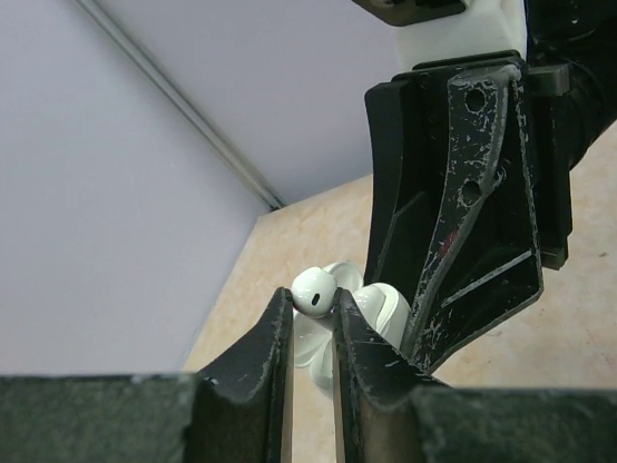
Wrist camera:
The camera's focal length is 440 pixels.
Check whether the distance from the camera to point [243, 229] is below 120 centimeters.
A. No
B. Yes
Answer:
B
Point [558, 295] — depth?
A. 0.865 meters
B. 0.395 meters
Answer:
B
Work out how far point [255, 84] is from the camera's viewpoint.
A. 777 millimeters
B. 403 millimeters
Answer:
A
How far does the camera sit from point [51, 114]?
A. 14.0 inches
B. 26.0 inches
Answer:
B
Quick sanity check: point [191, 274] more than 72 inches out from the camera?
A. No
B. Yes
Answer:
A
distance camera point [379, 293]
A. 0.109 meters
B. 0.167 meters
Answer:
B
